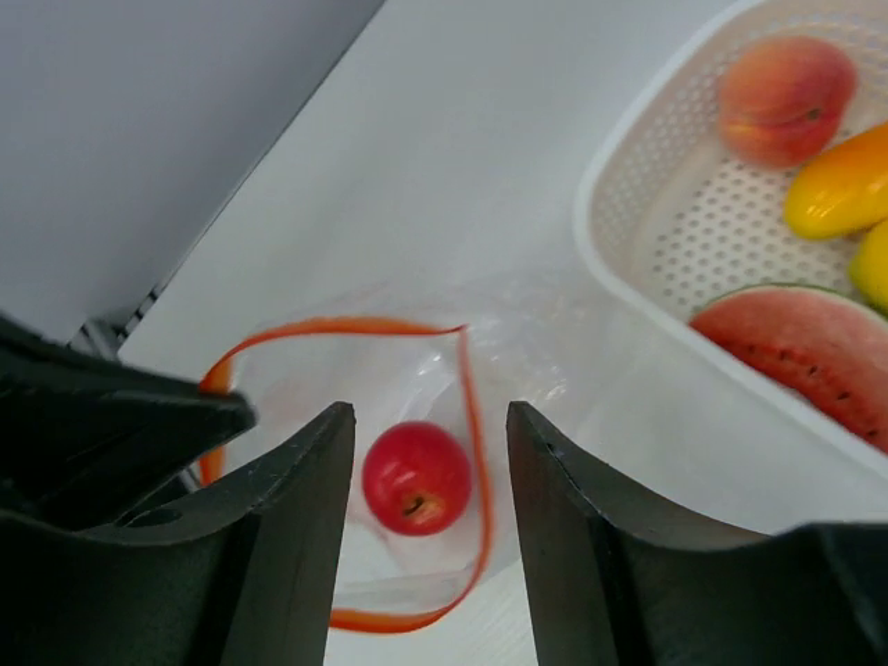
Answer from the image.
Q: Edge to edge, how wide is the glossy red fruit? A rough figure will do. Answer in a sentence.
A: To fit around the glossy red fruit, the fingers should spread 76 millimetres.
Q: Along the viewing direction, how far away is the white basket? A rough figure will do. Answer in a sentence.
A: In this image, the depth of the white basket is roughly 407 millimetres.
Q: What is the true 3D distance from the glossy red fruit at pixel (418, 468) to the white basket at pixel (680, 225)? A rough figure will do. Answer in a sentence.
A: The straight-line distance between the glossy red fruit at pixel (418, 468) and the white basket at pixel (680, 225) is 264 millimetres.
